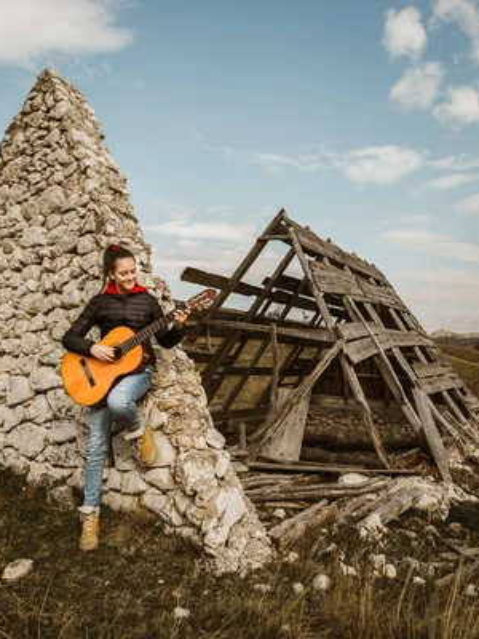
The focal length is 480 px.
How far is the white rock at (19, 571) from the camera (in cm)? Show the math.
Edges: (1, 577), (33, 561)
Real size: about 26.6 cm
Size in the image = sqrt((33 - 1)^2 + (577 - 561)^2) = 36 px
Distance from the camera = focal length * real size / size in the image = 480 * 26.6 / 36 = 354.7 cm
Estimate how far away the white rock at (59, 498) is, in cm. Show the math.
Edges: (46, 499), (76, 499)
Real size: about 28.0 cm
Size in the image = 76 - 46 = 30 px
Distance from the camera = focal length * real size / size in the image = 480 * 28.0 / 30 = 448.0 cm
